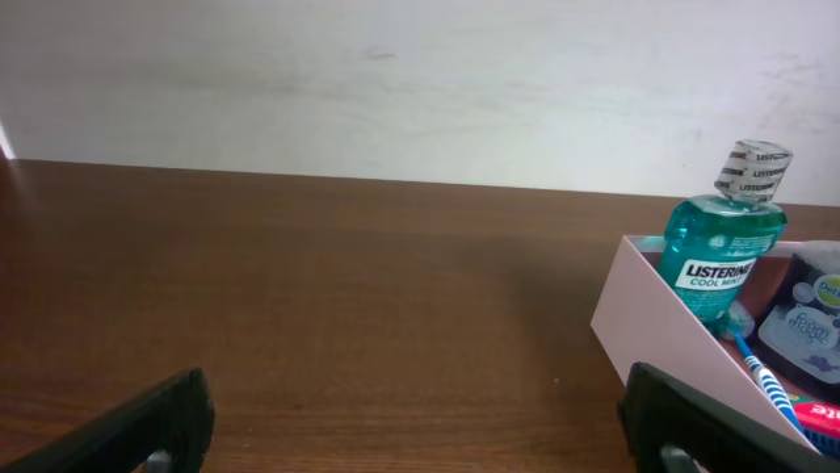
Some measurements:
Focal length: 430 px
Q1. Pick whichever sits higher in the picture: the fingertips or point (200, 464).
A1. the fingertips

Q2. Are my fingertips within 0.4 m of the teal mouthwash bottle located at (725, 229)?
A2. yes

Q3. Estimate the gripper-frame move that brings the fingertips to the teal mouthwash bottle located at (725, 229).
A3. right by 0.201 m / down by 0.046 m / forward by 0.183 m

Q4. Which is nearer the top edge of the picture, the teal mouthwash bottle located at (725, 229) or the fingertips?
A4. the teal mouthwash bottle located at (725, 229)

